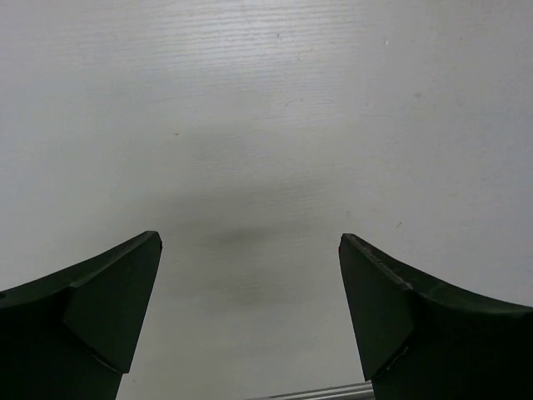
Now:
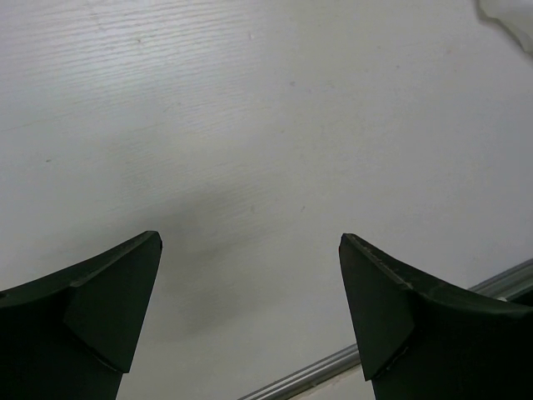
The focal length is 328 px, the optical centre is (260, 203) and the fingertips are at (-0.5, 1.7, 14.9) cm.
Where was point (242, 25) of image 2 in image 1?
[380, 30]
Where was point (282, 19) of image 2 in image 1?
[422, 28]
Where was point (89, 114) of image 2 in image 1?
[219, 97]
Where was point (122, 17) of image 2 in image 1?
[267, 11]
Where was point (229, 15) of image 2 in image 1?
[368, 18]
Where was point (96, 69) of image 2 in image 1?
[234, 57]
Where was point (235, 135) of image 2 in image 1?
[347, 138]
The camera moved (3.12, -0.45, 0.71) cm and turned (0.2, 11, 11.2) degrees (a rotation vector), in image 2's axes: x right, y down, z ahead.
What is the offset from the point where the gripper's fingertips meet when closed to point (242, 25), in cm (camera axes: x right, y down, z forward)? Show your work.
Same point in image 1: (380, 30)
Lens distortion: small
Without the rotation = (380, 30) rotated by (-0.2, -11, -11.2) degrees = (279, 25)
Disparity in x = 279 - 242 = 37 px
Pixels from centre = 279 - 260 = 19 px
Depth = (focal length * move right - pixels from centre * move ahead) / disparity = (328 * 3.12 - 19 * 0.71) / 37 = (1023.36 - 13.49) / 37 = 1009.87 / 37 = 27.3 cm
Right of the camera = (x - centre x) * depth / focal length = (242 - 260) * 27.3 / 328 = -1.5 cm
Down from the camera = (y - centre y) * depth / focal length = (25 - 203) * 27.3 / 328 = -14.8 cm
Offset = (right, down, depth) - fingertips = (-1.5, -14.8, 27.3) - (-0.5, 1.7, 14.9) = (-1.0, -16.5, 12.4) cm
Between the fingers? no
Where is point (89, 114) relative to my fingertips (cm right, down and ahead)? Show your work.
Same point in image 1: (219, 97)
Lens distortion: small
Without the rotation = (219, 97) rotated by (-0.2, -11, -11.2) degrees = (132, 110)
Disparity in x = 132 - 89 = 43 px
Pixels from centre = 132 - 260 = -128 px
Depth = (focal length * move right - pixels from centre * move ahead) / disparity = (328 * 3.12 - (-128) * 0.71) / 43 = (1023.36 - (-90.88)) / 43 = 1114.24 / 43 = 25.9 cm
Right of the camera = (x - centre x) * depth / focal length = (89 - 260) * 25.9 / 328 = -13.5 cm
Down from the camera = (y - centre y) * depth / focal length = (114 - 203) * 25.9 / 328 = -7.0 cm
Offset = (right, down, depth) - fingertips = (-13.5, -7.0, 25.9) - (-0.5, 1.7, 14.9) = (-13.0, -8.7, 11.0) cm
Between the fingers? no
